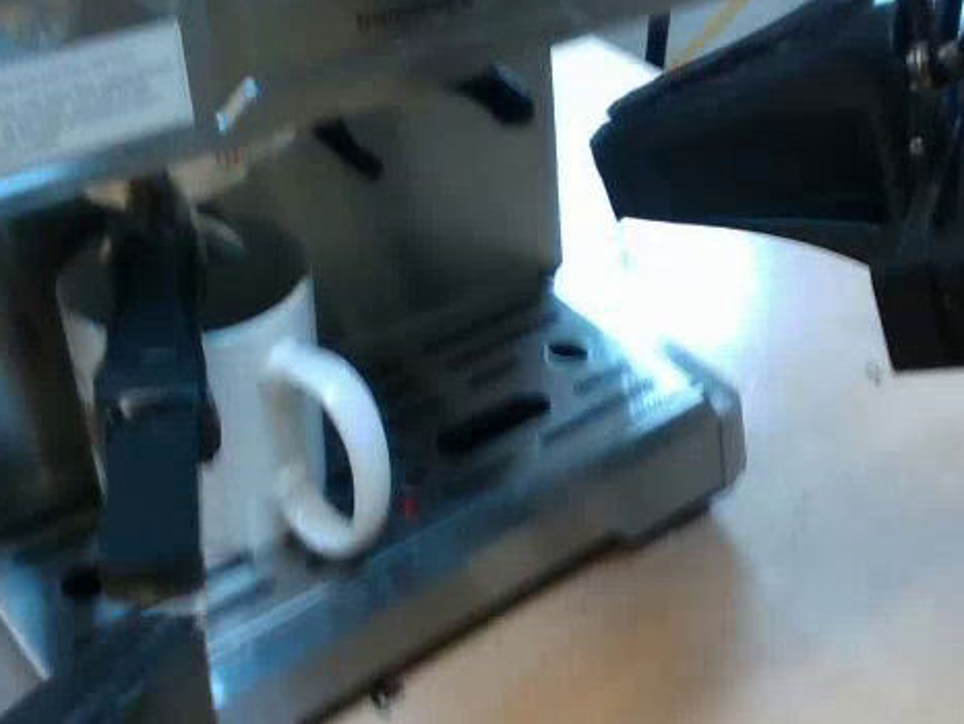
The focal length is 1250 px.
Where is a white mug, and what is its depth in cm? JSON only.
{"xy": [274, 383], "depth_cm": 40.4}
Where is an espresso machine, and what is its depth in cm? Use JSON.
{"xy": [85, 36], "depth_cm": 28.4}
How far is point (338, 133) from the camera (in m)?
0.412
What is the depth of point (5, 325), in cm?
41.6
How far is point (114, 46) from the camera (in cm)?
28.9
